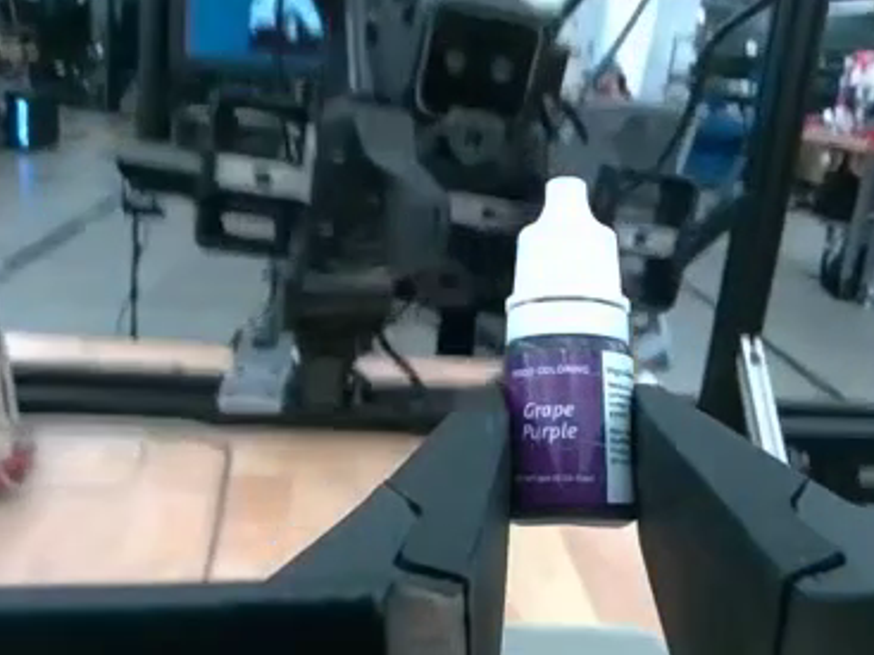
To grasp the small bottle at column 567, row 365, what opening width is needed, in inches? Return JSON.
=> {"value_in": 0.6}
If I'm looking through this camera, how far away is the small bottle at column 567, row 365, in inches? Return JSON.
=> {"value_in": 3.9}
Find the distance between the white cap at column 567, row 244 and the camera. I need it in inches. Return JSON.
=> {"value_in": 4.3}
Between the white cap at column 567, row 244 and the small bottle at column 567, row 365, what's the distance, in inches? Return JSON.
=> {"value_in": 0.7}
